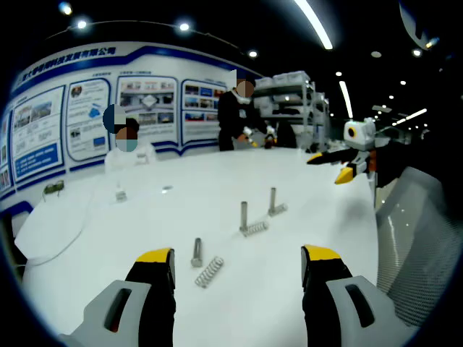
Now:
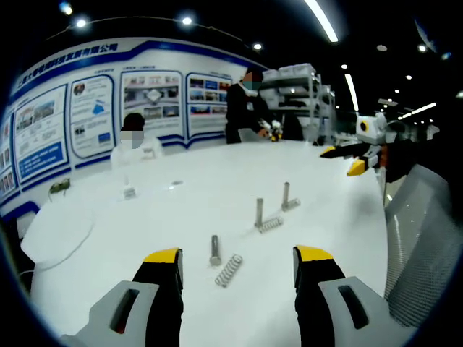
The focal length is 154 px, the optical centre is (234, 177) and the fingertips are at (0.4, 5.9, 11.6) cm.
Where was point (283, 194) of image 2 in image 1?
[270, 199]
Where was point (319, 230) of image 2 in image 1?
[307, 234]
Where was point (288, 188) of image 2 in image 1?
[275, 193]
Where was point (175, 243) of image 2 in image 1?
[164, 244]
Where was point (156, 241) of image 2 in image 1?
[144, 242]
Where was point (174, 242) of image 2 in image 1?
[162, 243]
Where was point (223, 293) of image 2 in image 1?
[206, 293]
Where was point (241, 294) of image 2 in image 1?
[222, 295]
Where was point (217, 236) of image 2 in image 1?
[201, 239]
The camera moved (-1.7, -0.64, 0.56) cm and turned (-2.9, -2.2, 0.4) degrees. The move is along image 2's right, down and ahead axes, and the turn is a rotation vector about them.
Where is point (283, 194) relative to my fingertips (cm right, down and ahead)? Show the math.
Same point in image 1: (270, 199)
Lens distortion: small
With the camera's turn undone = (270, 199) rotated by (2.9, 2.2, -0.4) degrees = (276, 191)
Shift in x = 276 - 283 = -7 px, too small to triangulate
Depth by eye ≈ 32.9 cm
Right of the camera ≈ 10.9 cm
Down from the camera ≈ 3.8 cm
From the fingertips = (right, down, depth) - fingertips = (10.9, 3.8, 32.9) - (0.4, 5.9, 11.6) = (10.5, -2.1, 21.3) cm
Between the fingers? no
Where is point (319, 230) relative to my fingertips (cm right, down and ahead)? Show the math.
Same point in image 1: (307, 234)
Lens distortion: too large to triangulate
Depth by eye ≈ 24.6 cm
Right of the camera ≈ 15.9 cm
Down from the camera ≈ 10.0 cm
From the fingertips = (right, down, depth) - fingertips = (15.9, 10.0, 24.6) - (0.4, 5.9, 11.6) = (15.5, 4.1, 13.0) cm
Between the fingers? no
